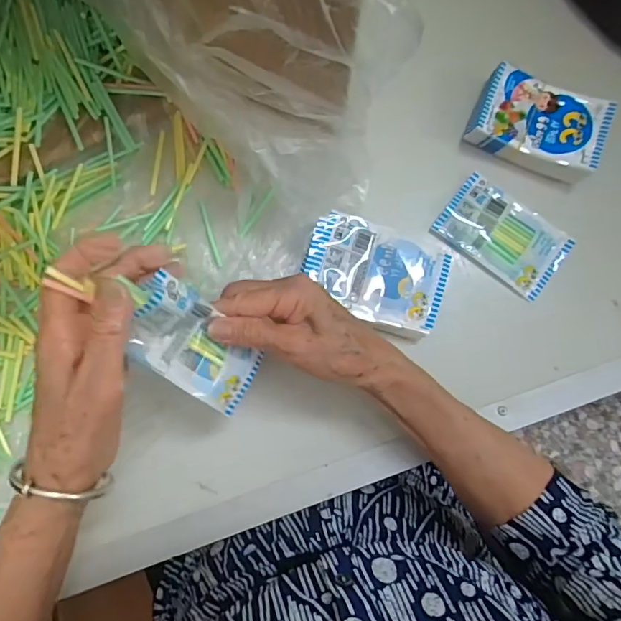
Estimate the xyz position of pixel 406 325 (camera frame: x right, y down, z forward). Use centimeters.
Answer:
(7.5, 1.2, 37.3)

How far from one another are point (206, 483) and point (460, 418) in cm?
19.7

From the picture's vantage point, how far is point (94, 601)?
68.8 cm

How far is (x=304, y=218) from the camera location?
0.39m

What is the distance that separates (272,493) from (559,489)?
20.5cm

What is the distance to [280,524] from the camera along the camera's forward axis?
0.41m

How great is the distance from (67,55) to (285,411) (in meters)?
0.34

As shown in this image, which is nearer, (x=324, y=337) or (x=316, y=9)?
(x=316, y=9)

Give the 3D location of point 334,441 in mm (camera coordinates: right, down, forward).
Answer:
(19, 102, 372)

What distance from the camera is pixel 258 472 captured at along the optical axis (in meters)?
0.37

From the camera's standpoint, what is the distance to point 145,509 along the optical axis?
36.0 centimetres

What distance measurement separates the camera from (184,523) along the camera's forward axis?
0.36 metres

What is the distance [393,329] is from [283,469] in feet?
0.46

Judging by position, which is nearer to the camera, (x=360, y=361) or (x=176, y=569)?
(x=360, y=361)

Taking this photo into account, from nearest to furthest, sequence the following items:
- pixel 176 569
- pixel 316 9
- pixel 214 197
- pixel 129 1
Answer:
1. pixel 316 9
2. pixel 129 1
3. pixel 214 197
4. pixel 176 569

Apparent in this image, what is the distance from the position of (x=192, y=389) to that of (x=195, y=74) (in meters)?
0.21

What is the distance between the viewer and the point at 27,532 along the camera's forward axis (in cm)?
24.5

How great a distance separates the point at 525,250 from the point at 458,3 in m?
0.28

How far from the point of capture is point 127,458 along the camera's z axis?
14.10 inches

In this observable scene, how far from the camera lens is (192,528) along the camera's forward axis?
14.39 inches

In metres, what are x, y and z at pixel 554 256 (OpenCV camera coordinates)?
(0.205, -0.045, 0.406)

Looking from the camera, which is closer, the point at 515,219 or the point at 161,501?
the point at 161,501

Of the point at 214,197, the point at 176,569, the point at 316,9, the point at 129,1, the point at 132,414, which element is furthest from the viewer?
the point at 176,569
